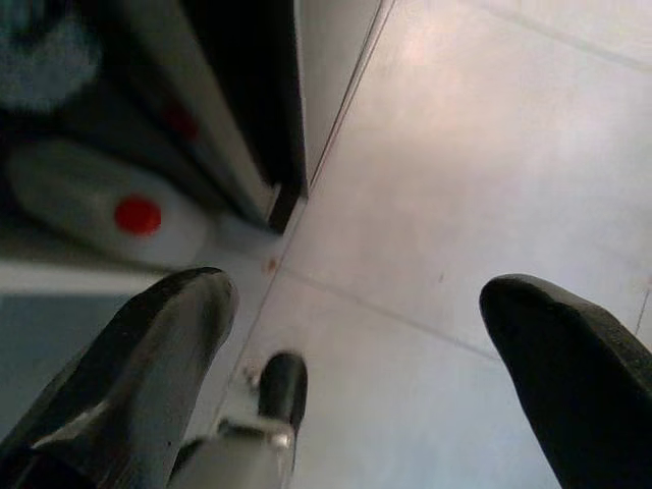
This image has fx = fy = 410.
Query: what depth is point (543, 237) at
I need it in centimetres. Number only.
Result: 68
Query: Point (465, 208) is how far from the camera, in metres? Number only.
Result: 0.68
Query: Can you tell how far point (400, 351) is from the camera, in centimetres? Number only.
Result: 65
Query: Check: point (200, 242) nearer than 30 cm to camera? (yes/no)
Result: No.
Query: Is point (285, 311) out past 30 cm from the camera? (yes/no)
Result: Yes.
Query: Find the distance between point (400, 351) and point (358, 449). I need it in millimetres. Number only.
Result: 163
